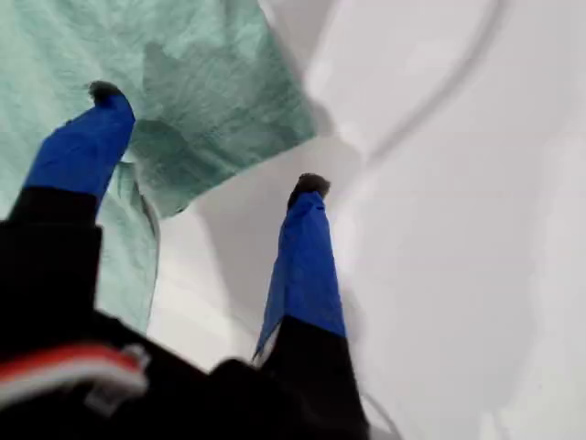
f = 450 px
Compared with the spot at <244, 162>, is the spot at <558, 97> closer to the camera? Return a boolean. true
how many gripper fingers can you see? there are two gripper fingers.
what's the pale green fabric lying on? a white surface
What's the range from the camera to the bare white table located at <439, 229> (meters)? Estimated at 0.193 m.
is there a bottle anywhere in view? no, there isn't one
